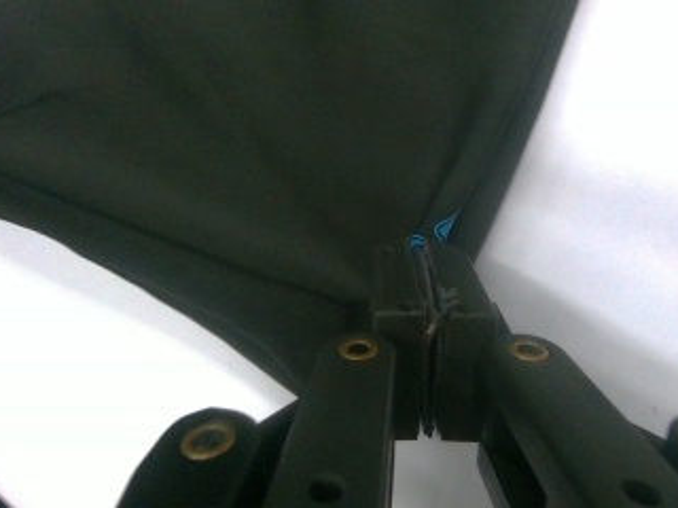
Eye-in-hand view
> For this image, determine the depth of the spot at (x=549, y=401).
around 58 millimeters
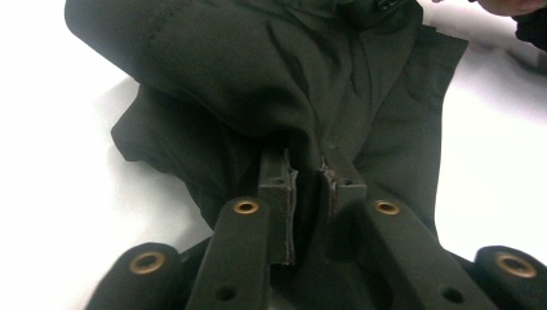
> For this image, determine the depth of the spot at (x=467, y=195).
around 150 millimeters
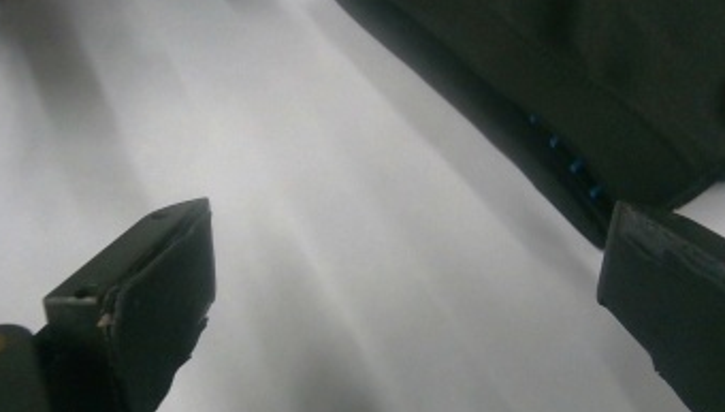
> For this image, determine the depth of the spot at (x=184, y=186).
around 160 millimeters
